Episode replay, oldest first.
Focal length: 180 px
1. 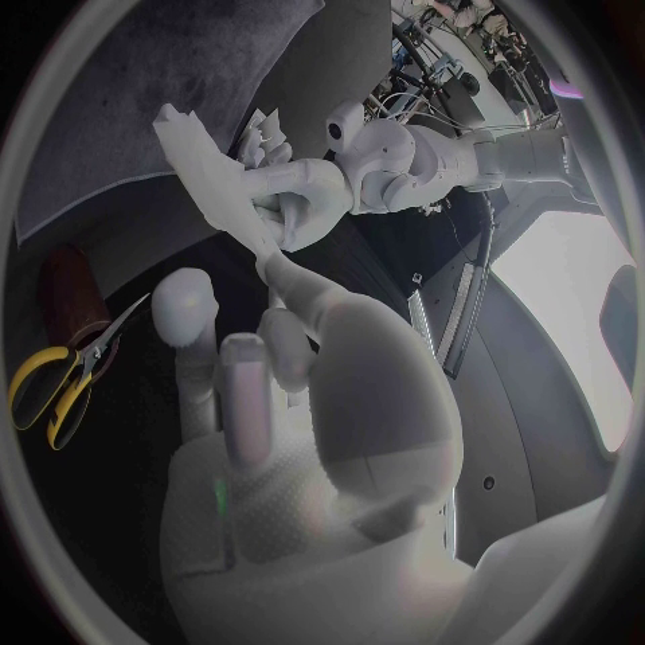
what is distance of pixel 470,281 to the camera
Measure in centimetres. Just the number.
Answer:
54.2
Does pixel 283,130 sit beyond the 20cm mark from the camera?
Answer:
yep
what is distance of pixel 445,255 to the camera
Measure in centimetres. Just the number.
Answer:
228.6
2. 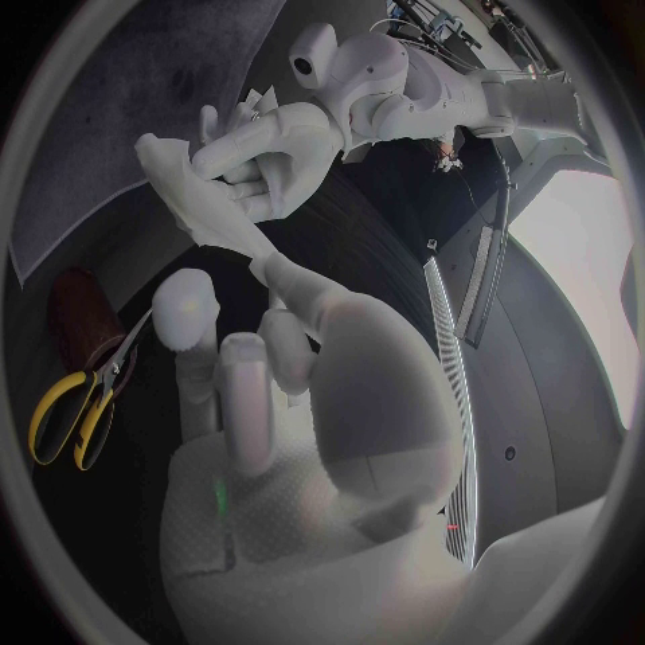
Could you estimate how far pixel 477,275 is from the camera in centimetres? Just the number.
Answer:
50.3
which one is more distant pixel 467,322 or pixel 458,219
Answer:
pixel 458,219
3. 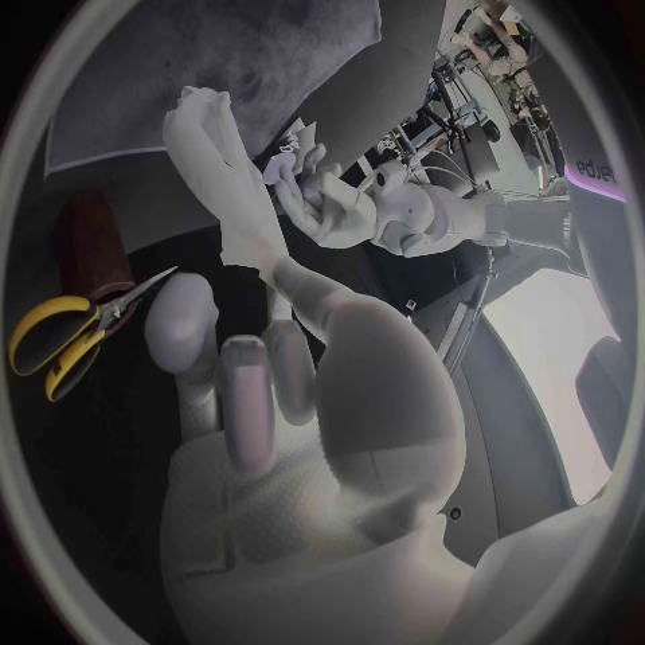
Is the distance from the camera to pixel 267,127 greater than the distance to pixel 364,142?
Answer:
nope
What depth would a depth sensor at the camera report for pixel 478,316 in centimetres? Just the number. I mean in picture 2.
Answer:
48.0
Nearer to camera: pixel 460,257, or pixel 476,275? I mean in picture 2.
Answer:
pixel 476,275
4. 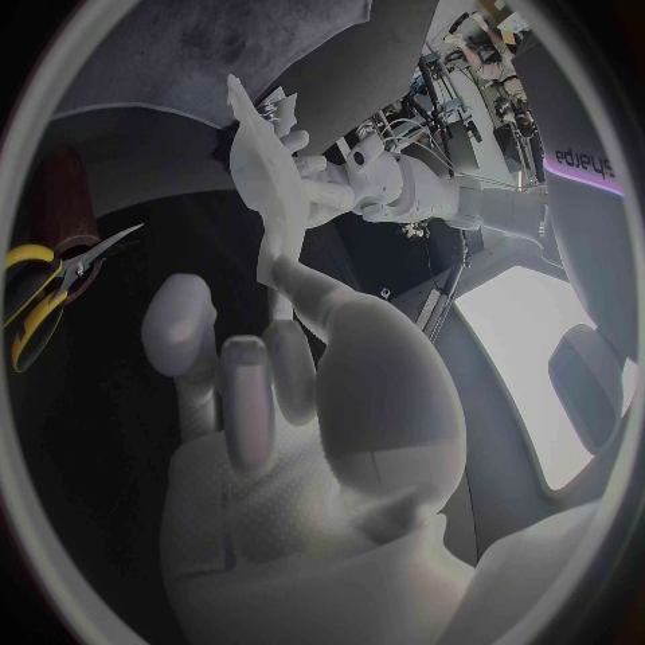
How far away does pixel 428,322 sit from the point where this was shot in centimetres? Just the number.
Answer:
67.2
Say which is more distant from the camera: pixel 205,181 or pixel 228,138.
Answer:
pixel 205,181
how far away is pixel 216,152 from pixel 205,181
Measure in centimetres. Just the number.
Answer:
7.5
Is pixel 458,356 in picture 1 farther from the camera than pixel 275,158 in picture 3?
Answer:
yep
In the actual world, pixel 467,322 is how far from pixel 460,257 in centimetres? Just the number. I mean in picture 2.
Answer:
211.8
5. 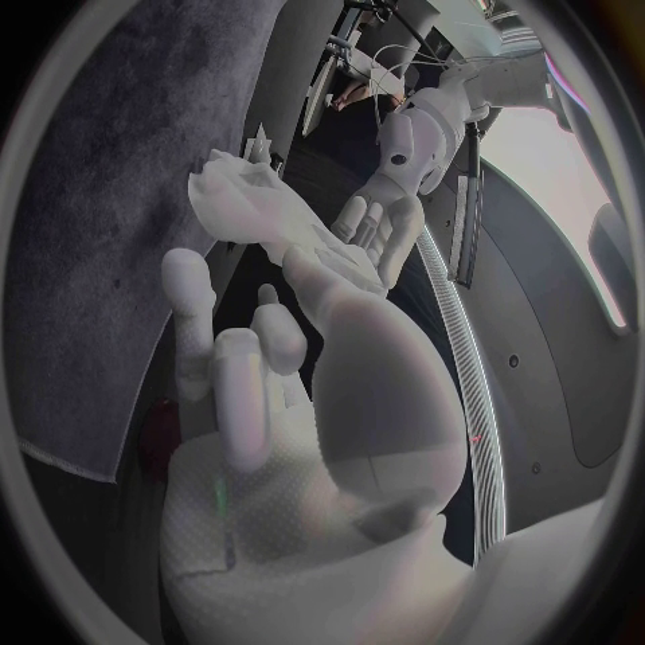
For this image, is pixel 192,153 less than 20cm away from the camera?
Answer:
yep
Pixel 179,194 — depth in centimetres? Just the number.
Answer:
11.7
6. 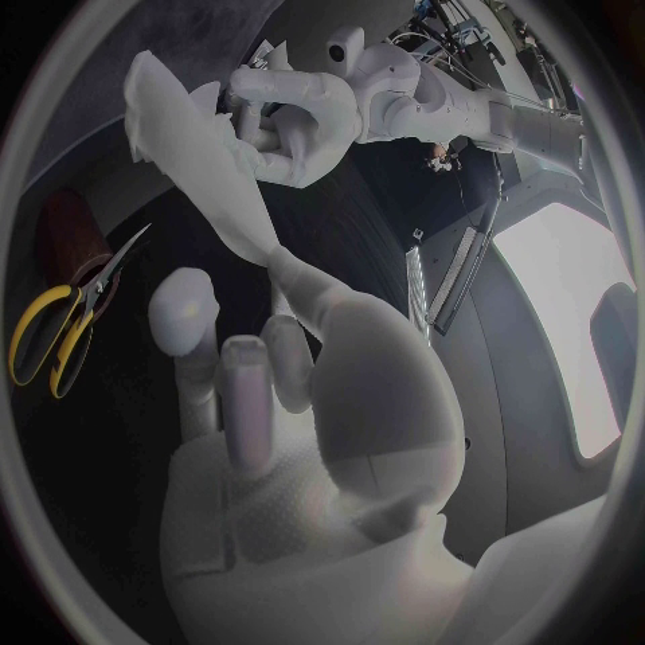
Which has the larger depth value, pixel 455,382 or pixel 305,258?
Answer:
pixel 455,382
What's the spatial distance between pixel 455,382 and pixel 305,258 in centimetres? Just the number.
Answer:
149.6
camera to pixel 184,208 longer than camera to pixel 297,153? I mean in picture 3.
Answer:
nope
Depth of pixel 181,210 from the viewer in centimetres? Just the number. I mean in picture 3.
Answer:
22.7
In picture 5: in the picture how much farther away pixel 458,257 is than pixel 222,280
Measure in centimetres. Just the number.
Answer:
26.6
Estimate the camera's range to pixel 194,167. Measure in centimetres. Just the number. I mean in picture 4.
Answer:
24.1
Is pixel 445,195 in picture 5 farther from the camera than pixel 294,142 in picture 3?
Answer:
yep
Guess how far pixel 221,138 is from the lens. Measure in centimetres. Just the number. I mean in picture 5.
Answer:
14.1
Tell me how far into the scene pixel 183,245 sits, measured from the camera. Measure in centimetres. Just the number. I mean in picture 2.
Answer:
27.5
